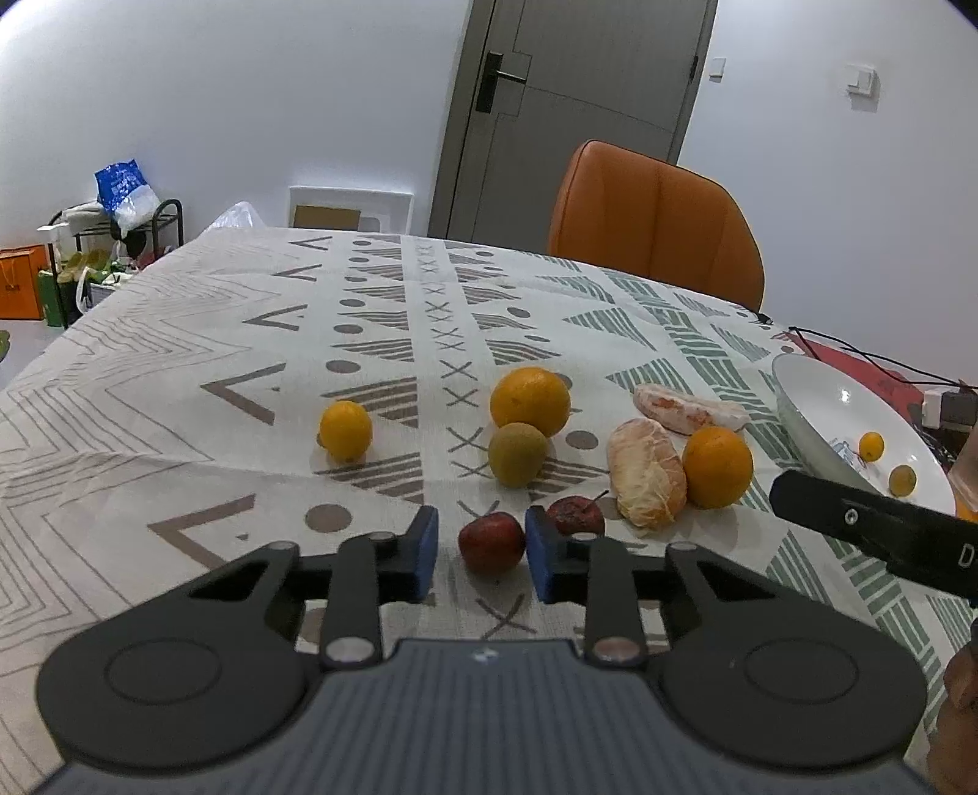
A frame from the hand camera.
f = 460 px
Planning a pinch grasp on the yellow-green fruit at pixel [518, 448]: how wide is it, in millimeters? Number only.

25

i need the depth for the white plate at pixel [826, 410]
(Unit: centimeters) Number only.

32

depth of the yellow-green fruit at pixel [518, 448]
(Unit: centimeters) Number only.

20

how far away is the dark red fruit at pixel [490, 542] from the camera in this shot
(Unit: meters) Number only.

0.15

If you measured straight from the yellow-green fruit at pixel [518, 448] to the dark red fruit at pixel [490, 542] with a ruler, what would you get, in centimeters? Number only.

5

